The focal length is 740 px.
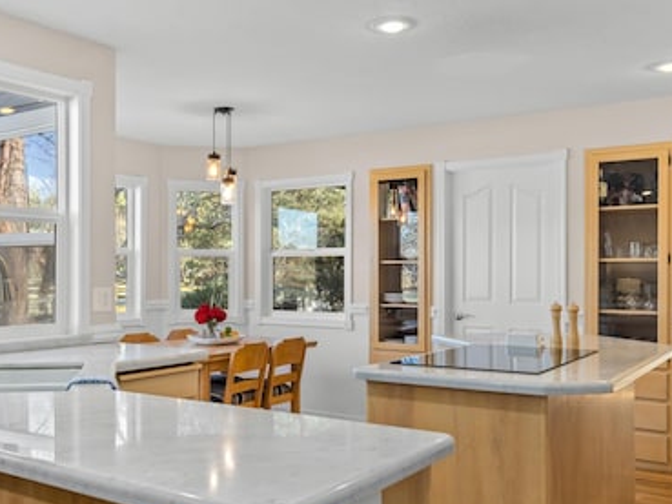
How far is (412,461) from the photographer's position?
4.34ft

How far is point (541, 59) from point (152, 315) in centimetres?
378

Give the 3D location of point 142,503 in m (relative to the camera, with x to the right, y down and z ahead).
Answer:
(-0.30, 0.39, 1.11)

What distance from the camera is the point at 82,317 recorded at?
11.1 feet

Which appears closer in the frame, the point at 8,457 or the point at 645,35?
the point at 8,457

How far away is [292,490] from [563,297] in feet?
14.9

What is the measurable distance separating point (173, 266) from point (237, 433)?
509 cm

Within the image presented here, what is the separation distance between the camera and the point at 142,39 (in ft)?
11.5

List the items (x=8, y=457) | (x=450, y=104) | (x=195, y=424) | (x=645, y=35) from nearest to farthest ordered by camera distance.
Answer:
(x=8, y=457), (x=195, y=424), (x=645, y=35), (x=450, y=104)

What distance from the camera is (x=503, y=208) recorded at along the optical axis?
5654 millimetres

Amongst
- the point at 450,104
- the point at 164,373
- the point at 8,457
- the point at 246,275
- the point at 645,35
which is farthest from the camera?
the point at 246,275

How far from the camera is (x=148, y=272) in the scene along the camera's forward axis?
625cm

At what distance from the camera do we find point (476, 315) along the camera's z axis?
5753mm

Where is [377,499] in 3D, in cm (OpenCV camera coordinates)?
(7, 42, 128)

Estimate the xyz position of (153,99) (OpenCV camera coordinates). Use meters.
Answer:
(-1.18, -0.99, 4.73)

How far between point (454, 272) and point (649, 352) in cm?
256

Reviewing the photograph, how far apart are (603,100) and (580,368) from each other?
2.95 metres

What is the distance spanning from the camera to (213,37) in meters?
3.55

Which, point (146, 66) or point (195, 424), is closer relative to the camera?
point (195, 424)

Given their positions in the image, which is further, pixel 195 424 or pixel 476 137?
pixel 476 137

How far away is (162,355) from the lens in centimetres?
309

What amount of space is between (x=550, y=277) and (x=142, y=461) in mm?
4567

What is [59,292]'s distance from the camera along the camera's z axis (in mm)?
3378
